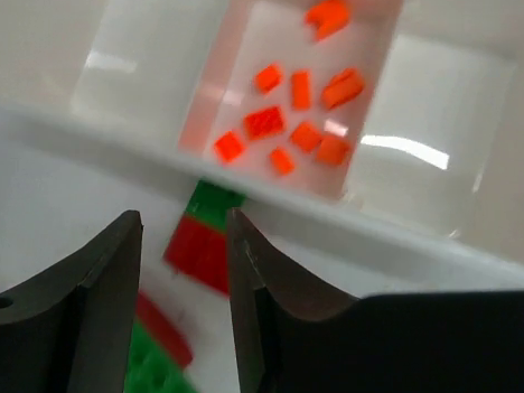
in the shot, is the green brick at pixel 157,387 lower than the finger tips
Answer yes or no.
Yes.

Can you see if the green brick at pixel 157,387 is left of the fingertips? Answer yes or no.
Yes.

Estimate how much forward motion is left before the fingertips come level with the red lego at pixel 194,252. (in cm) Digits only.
5

